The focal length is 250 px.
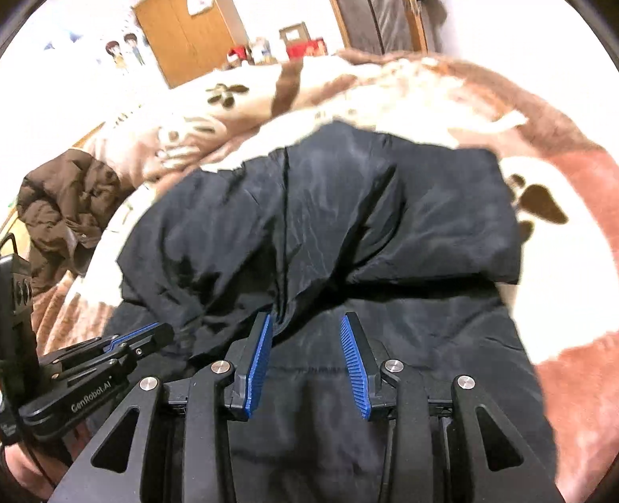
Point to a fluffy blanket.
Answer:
(565, 294)

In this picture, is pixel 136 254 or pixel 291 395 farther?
pixel 136 254

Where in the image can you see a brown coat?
[64, 202]

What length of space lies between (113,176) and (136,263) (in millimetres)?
547

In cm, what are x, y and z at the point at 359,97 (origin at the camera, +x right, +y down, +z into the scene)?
(13.6, -41.8, 56.0)

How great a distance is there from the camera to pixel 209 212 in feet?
0.79

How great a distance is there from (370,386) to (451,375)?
10.1 centimetres

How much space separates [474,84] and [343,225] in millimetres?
657

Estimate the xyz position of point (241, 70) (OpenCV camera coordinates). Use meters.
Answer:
(-0.206, -0.567, 0.587)

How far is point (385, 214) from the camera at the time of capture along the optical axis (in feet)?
0.58

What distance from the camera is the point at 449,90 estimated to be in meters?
0.47

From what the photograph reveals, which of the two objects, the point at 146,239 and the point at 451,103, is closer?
the point at 146,239

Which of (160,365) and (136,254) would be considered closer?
(160,365)

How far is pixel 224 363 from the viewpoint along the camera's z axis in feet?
0.25

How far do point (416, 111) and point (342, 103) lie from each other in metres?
0.21

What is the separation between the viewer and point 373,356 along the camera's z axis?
0.254 ft

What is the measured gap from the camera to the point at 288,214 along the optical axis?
0.684 ft

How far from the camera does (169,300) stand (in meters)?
0.22

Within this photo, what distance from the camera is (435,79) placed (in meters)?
0.53

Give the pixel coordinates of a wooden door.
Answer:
[187,32]
